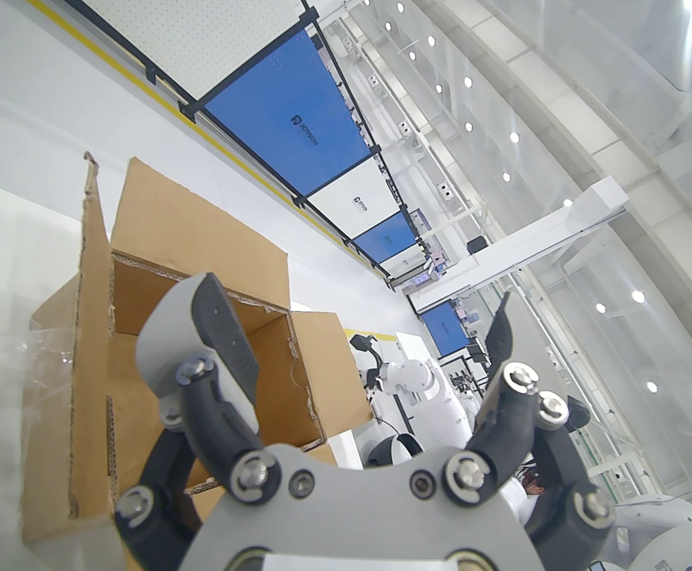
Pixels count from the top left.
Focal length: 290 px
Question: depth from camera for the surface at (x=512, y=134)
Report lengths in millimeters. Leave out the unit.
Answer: 6877

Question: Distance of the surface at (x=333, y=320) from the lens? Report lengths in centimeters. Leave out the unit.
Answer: 63.4

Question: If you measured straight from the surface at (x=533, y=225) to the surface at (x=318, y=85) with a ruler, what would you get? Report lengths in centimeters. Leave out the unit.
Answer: 621.6

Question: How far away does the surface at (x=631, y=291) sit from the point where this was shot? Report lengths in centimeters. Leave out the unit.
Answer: 611.8

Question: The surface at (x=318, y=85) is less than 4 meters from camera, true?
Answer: yes

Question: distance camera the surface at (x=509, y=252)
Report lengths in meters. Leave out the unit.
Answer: 6.555

